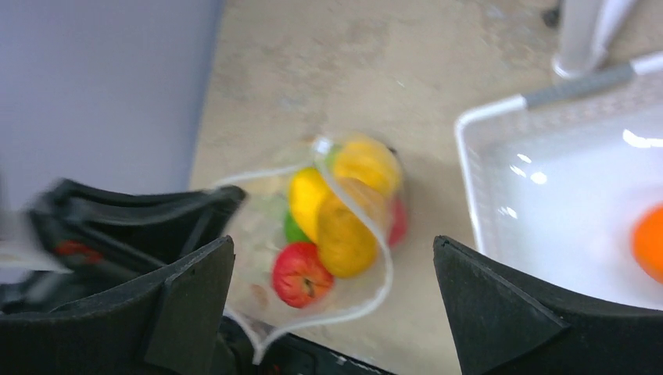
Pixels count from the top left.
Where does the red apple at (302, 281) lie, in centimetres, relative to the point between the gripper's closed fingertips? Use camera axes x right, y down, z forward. (-3.2, 6.1, 18.1)
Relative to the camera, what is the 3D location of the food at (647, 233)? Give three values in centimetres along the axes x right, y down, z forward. (25.4, 3.4, 27.5)
